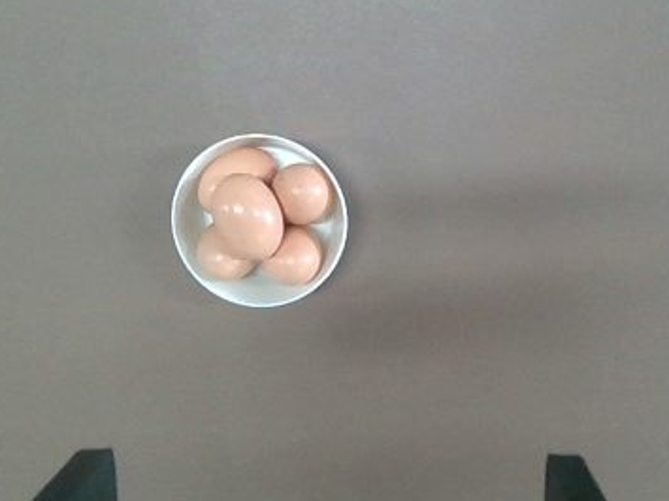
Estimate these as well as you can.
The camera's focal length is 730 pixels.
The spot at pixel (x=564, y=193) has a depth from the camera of 52 cm.
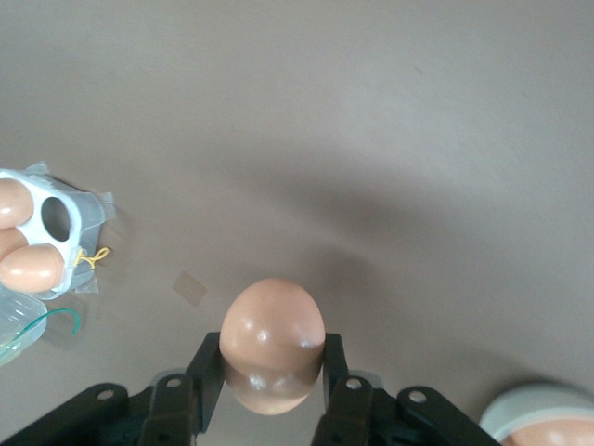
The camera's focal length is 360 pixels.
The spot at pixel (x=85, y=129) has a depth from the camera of 32 cm.
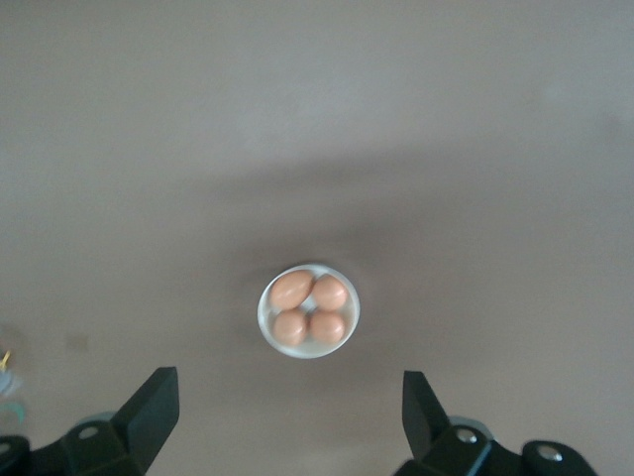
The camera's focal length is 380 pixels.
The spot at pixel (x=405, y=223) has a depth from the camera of 49 cm.
